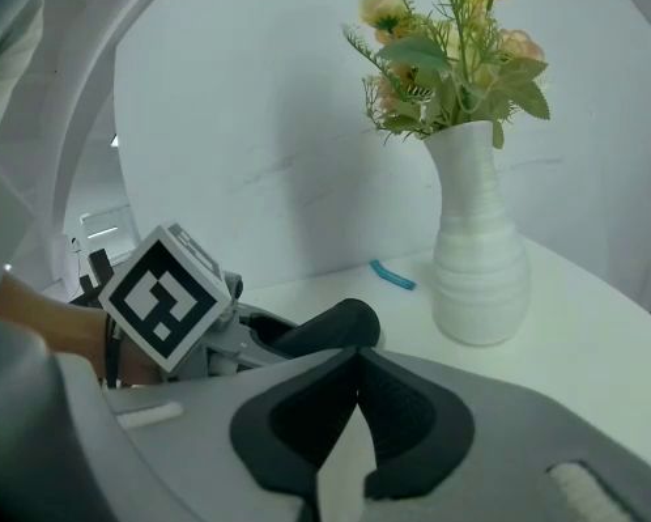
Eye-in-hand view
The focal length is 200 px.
[INFO] additional distance pixel (530, 158) beyond pixel (343, 368) (millimeters): 168
[INFO] additional distance pixel (255, 301) beyond pixel (378, 314) (millimeters): 221
[INFO] additional distance pixel (460, 343) beyond pixel (446, 194) (millimeters): 36
[INFO] pixel (429, 357) distance from lens (millimeters): 176
